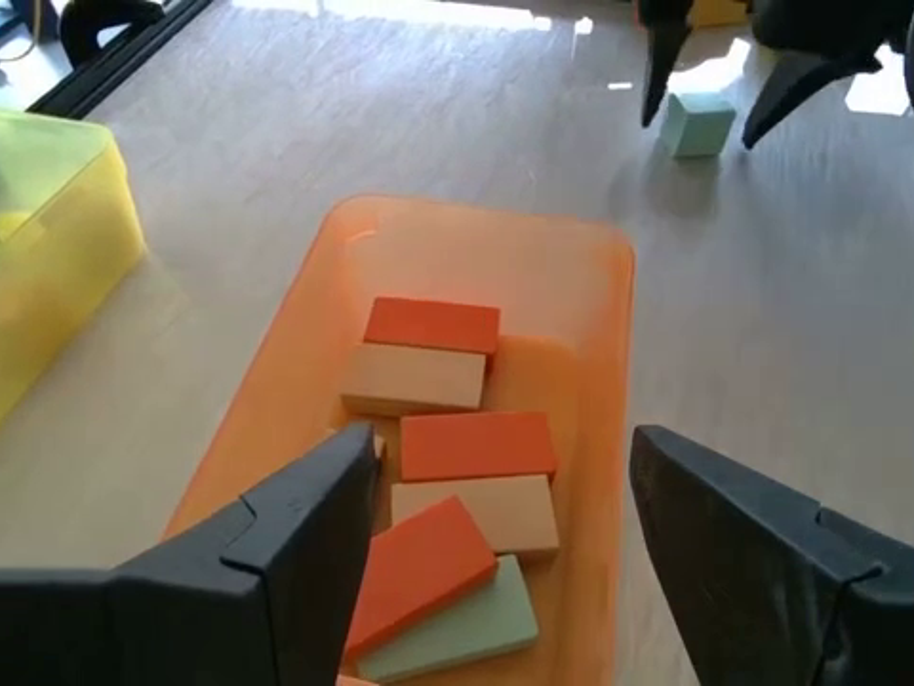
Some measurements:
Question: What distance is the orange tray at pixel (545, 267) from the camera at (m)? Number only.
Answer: 0.267

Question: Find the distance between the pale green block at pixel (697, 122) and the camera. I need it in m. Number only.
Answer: 0.370

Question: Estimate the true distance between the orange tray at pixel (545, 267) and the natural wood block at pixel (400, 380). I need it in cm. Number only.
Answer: 7.9

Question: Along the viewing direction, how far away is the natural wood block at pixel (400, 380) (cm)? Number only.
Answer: 26.2

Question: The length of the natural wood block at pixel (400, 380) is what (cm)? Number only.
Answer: 5.7

